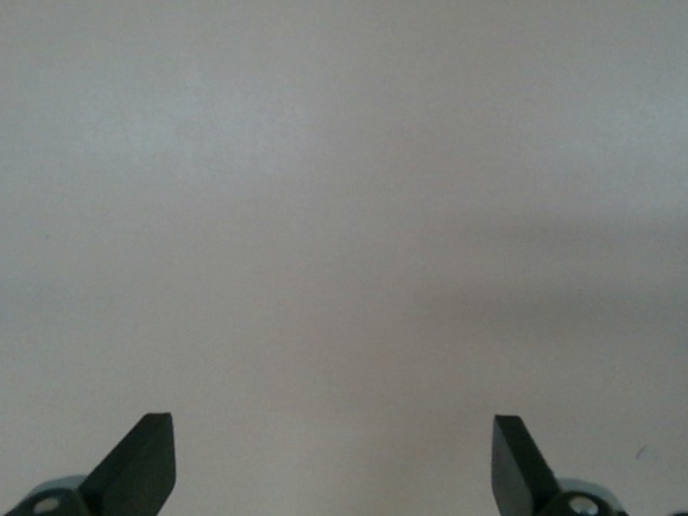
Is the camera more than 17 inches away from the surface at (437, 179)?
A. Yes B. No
A
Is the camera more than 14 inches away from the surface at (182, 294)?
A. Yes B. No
A
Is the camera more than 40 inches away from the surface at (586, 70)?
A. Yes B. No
B
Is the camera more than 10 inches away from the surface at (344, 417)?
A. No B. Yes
B
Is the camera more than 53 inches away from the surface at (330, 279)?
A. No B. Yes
A
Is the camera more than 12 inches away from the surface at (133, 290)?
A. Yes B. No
A
